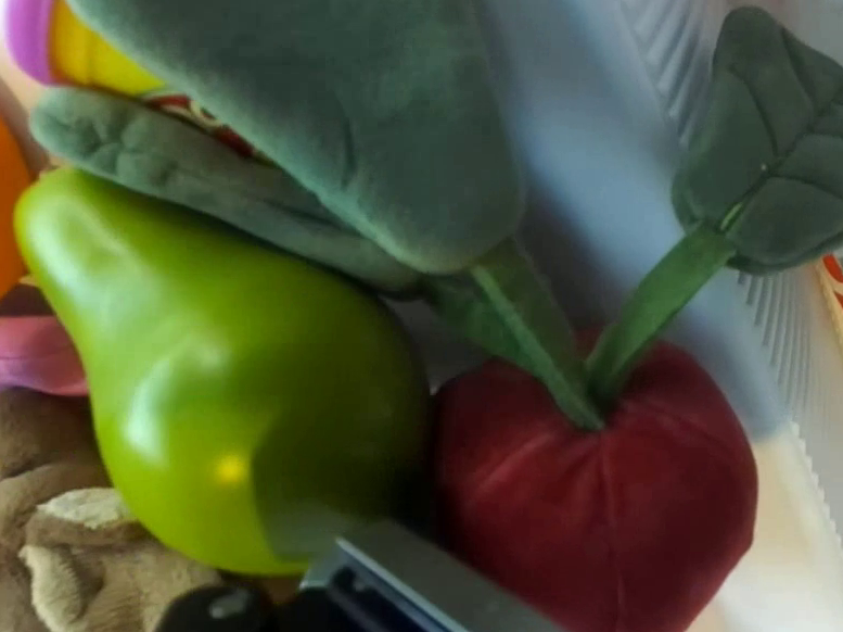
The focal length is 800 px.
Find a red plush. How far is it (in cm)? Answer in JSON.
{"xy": [601, 507], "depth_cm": 13.8}
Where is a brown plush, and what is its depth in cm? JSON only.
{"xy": [21, 560], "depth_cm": 19.9}
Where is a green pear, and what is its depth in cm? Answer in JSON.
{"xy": [229, 376], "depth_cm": 13.1}
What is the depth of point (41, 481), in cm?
20.9
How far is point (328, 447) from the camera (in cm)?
13.8
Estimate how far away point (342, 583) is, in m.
0.112
